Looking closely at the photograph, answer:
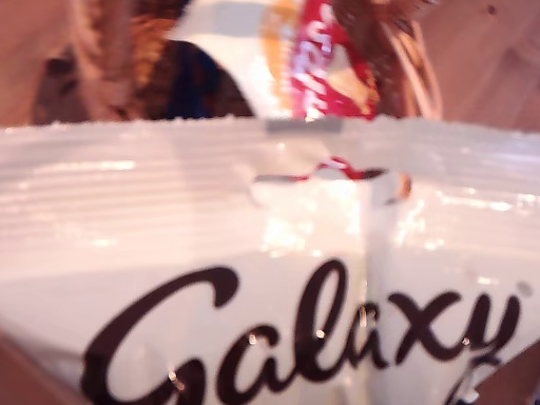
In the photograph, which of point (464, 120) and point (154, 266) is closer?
point (154, 266)

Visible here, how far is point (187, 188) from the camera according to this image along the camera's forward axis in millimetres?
70

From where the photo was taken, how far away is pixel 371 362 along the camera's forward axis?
7.0cm

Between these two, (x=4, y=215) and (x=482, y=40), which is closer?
(x=4, y=215)

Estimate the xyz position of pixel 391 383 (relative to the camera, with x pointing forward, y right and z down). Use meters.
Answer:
(0.069, 0.018, 0.027)

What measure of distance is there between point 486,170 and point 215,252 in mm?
44

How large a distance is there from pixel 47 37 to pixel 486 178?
1.152 feet

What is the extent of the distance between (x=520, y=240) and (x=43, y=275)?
0.070 m

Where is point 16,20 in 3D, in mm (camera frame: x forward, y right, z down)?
(344, -180, -129)

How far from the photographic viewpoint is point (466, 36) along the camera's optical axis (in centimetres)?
46.7

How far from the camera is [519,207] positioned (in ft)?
0.248

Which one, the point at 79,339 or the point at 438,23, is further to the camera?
the point at 438,23

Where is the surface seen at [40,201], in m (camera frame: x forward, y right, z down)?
(0.066, -0.032, 0.000)

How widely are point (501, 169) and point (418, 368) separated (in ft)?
0.110

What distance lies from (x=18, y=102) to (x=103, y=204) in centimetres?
30.4

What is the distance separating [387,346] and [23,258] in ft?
0.173

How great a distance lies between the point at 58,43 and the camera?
0.347 metres

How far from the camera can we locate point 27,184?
67 mm

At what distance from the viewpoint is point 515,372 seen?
0.367 metres

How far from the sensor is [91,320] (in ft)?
0.211

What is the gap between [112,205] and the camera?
6.8 cm
